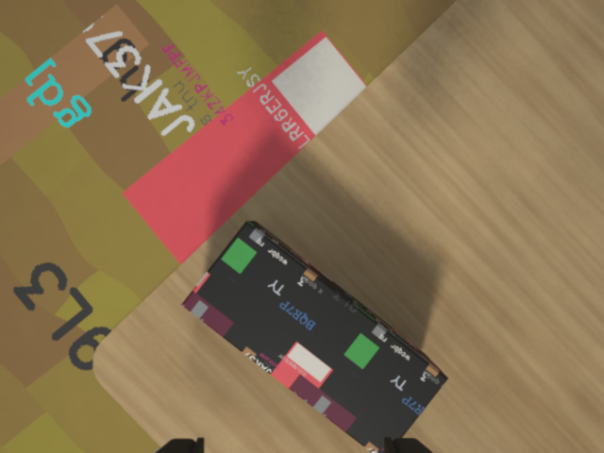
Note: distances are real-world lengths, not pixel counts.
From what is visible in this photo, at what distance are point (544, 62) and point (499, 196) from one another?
0.057 meters

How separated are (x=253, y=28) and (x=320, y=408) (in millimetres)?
146

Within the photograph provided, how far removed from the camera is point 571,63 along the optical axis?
0.687ft

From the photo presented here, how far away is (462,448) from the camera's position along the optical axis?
0.210m

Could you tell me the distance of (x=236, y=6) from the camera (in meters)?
0.209

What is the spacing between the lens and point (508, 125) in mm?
210

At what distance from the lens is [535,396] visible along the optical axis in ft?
0.690

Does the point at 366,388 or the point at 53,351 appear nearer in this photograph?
the point at 366,388

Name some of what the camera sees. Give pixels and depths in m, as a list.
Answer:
- box (315, 338): 0.171 m

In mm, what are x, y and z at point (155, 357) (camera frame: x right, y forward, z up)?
(-59, 209, -52)

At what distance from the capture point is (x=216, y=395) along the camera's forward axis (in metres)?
0.210

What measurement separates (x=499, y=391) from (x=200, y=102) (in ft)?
0.549

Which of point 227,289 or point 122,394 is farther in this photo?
point 122,394

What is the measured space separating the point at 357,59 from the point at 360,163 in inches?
1.64

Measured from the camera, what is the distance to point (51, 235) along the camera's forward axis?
0.209 m

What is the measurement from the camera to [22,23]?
0.684ft

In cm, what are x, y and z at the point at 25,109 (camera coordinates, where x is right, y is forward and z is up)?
(-11.1, 20.9, 4.7)
